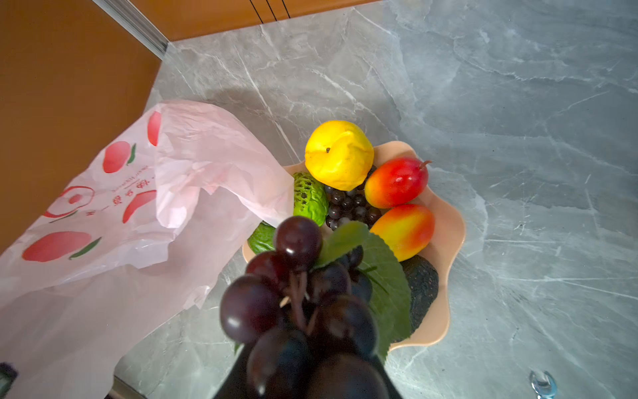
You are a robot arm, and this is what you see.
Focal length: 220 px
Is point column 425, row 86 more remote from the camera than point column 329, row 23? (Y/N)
N
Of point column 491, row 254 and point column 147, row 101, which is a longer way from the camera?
Point column 147, row 101 is more distant.
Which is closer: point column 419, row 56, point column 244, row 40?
point column 419, row 56
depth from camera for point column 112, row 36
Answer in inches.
That's 22.0in.
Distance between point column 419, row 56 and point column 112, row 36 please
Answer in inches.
It comes to 28.3in.
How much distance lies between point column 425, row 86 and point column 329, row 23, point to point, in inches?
Roughly 9.2in.
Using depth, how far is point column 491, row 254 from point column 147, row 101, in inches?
Roughly 33.3in.
